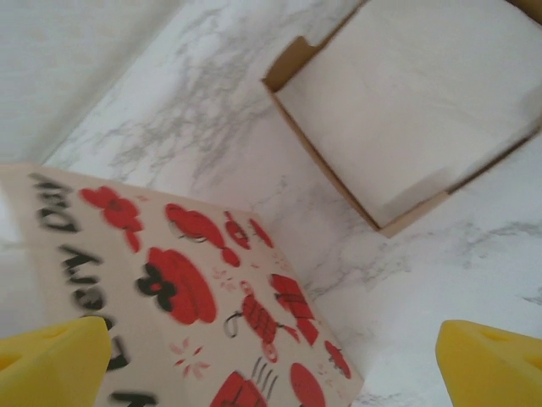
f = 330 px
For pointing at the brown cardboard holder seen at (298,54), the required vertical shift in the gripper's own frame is up.
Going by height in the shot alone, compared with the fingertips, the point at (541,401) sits lower.
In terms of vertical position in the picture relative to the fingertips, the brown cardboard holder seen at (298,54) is further up.
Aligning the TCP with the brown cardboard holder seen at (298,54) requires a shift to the right.
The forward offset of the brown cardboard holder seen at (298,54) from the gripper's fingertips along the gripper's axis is 32 cm.
